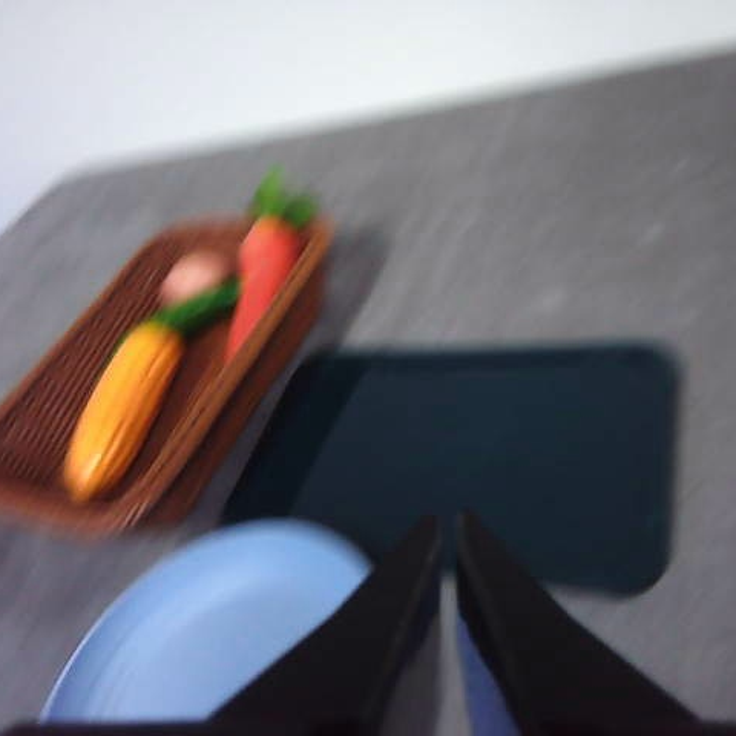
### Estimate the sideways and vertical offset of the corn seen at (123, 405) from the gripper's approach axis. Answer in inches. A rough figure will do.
It's 9 in left and 5 in down.

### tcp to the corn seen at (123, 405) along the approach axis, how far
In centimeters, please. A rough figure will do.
Roughly 34 cm ahead of the tips.

